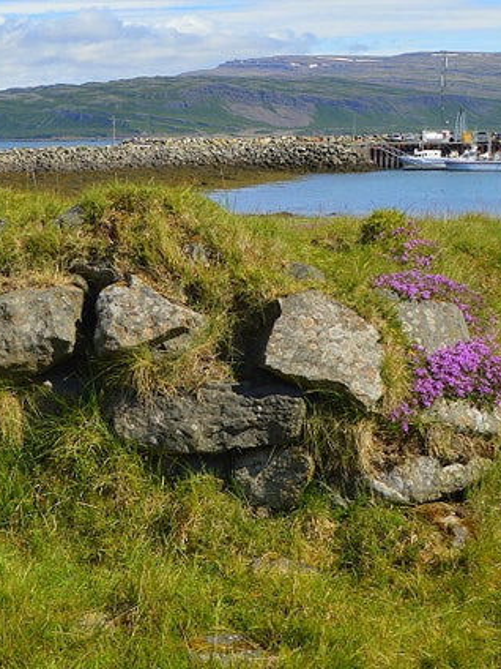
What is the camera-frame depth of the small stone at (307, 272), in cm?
813.3
